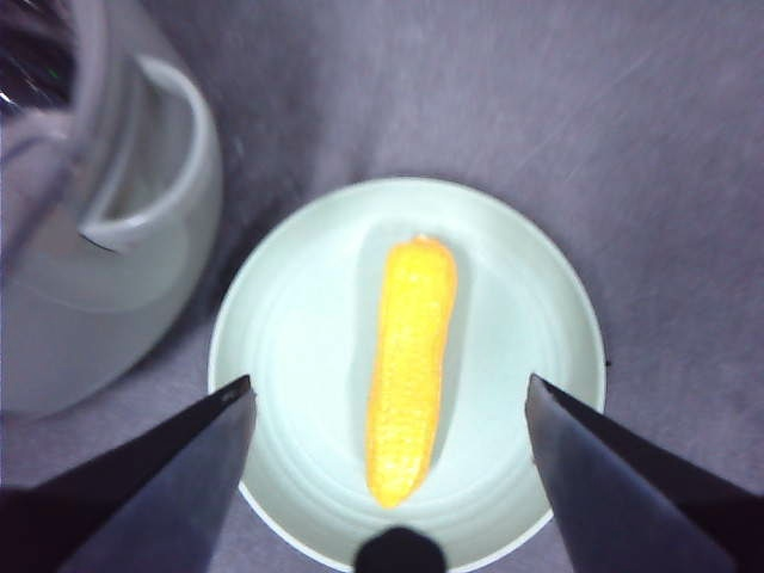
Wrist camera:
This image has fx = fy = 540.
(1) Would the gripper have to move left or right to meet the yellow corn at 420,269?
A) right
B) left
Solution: A
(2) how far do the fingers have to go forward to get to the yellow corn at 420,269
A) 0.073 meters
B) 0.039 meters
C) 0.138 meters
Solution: C
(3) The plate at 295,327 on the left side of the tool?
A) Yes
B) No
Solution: A
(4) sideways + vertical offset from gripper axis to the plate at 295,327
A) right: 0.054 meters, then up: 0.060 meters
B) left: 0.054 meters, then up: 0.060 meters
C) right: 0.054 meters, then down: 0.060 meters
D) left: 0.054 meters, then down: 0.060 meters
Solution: D
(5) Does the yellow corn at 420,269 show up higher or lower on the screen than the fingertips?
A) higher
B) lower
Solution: A
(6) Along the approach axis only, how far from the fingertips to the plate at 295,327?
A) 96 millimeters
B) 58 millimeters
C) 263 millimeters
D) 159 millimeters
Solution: D
